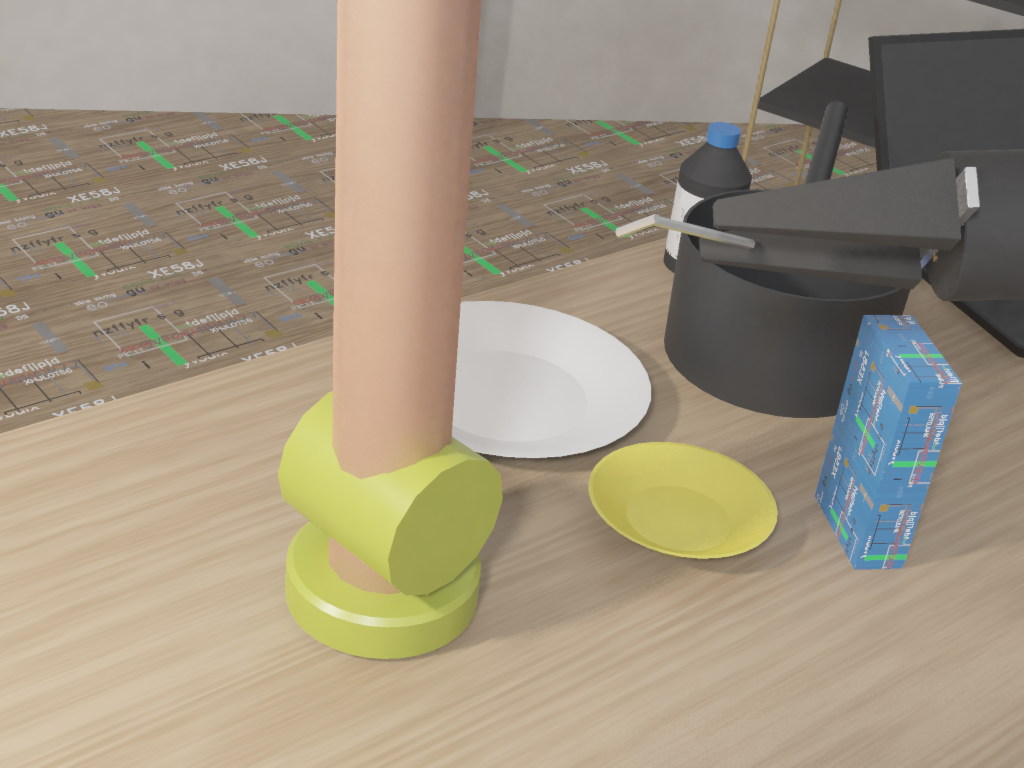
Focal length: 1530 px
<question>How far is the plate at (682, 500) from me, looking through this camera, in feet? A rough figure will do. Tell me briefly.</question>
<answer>The camera is 4 ft from the plate at (682, 500).</answer>
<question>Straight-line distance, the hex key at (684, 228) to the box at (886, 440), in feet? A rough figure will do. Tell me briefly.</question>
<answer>That's roughly 1 ft.</answer>
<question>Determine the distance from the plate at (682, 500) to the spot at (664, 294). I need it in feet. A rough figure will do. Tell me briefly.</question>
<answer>approx 1 ft</answer>
